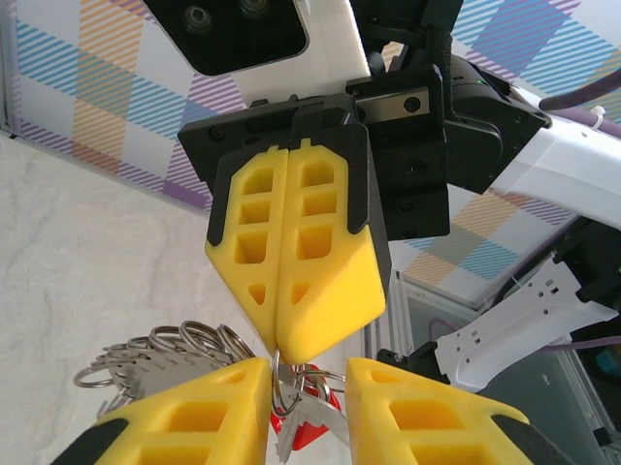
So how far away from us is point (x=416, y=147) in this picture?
14 centimetres.

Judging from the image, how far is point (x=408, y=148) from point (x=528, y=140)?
13 centimetres.

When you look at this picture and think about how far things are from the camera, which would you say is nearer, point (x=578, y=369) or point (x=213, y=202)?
Point (x=213, y=202).

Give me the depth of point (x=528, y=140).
22 centimetres.

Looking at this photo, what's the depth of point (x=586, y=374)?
87 centimetres.

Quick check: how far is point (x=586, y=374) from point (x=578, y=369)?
3 centimetres.

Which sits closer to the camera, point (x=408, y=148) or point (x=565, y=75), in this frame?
Point (x=408, y=148).

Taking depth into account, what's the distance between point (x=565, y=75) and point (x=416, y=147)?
56 centimetres.

